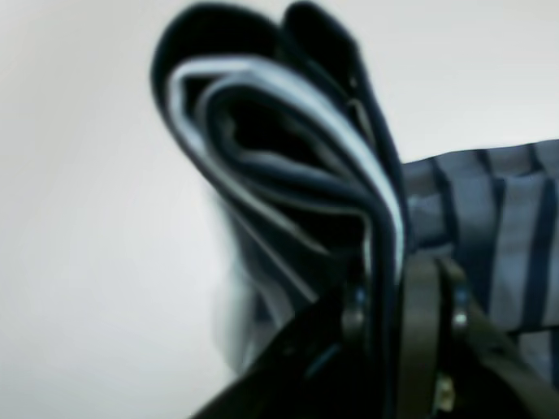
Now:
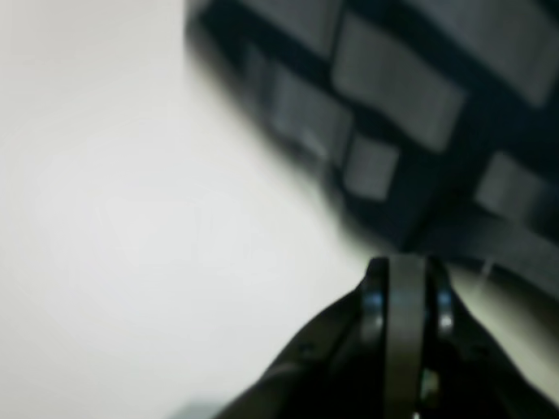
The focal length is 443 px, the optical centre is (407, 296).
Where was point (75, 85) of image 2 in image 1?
[468, 133]
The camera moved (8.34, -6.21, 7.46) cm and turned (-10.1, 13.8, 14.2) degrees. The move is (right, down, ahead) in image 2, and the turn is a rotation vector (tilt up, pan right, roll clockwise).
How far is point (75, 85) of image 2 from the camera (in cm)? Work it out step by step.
In image 1: (468, 133)
Lens distortion: small
Corrected for the turn = (468, 133) rotated by (10.1, -13.8, -14.2) degrees = (306, 38)
Parallax in x = 306 - 75 = 231 px
Pixels from centre = 306 - 407 = -101 px
Depth = (focal length × move right - pixels from centre × move ahead) / parallax = (443 × 8.34 - (-101) × 7.46) / 231 = (3694.62 - (-753.46)) / 231 = 4448.08 / 231 = 19.3 cm
